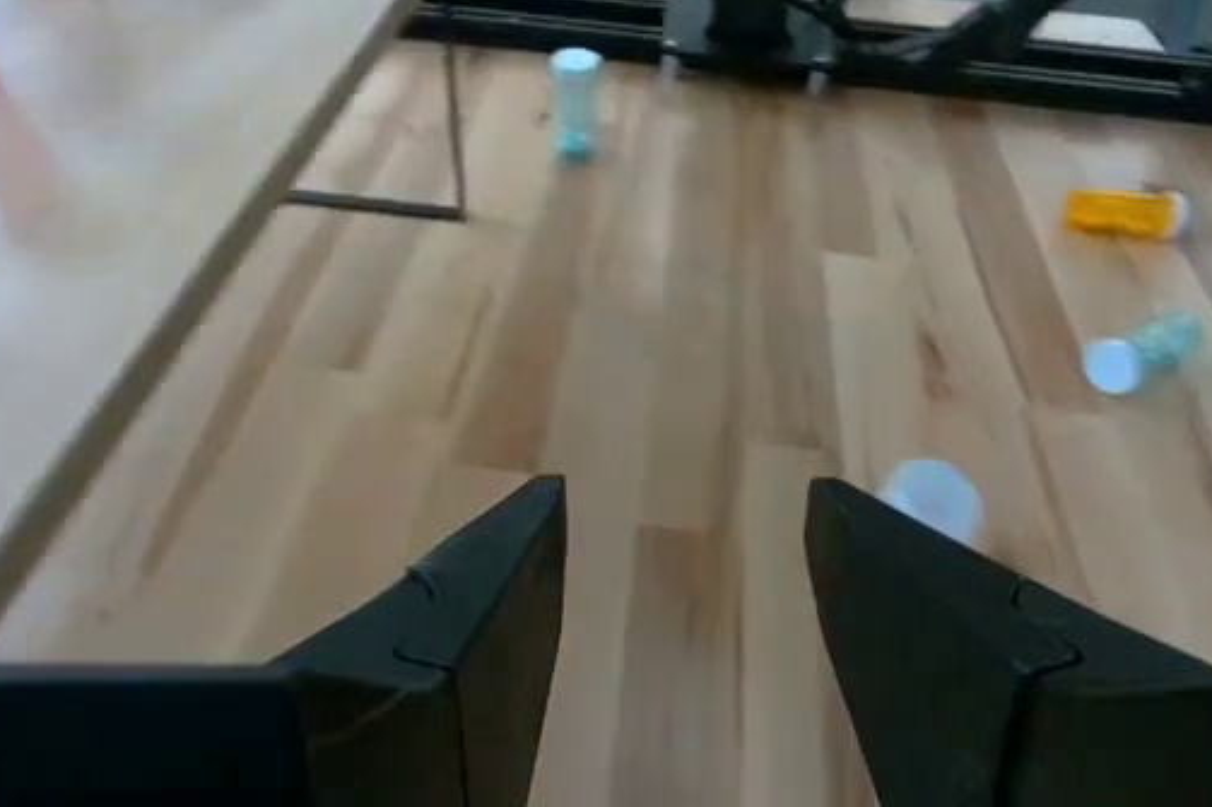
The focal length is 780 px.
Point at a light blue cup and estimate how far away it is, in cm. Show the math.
Position in the image: (572, 61)
Opposite edges: (575, 49), (575, 160)
Size in pixels = 160 - 49 = 111 px
Actual size ≈ 6.6 cm
Depth = focal length × actual size / size in pixels = 780 × 6.6 / 111 = 46.4 cm
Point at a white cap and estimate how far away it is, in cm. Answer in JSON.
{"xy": [1114, 362], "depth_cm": 37.6}
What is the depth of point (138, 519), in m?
0.306
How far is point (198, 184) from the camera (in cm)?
21.1
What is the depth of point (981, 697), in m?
0.065
